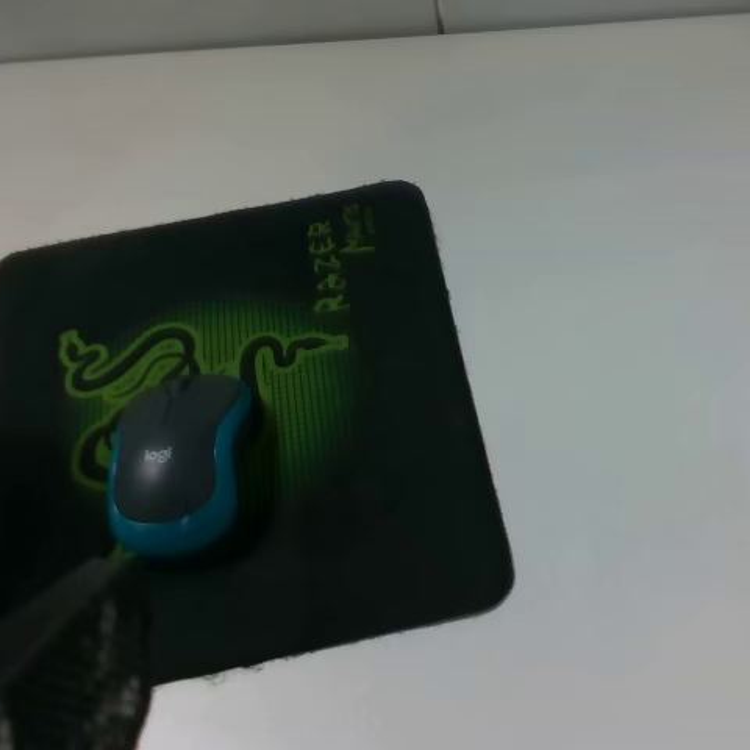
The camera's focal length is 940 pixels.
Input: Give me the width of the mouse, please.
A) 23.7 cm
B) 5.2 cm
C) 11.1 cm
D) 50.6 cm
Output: B)
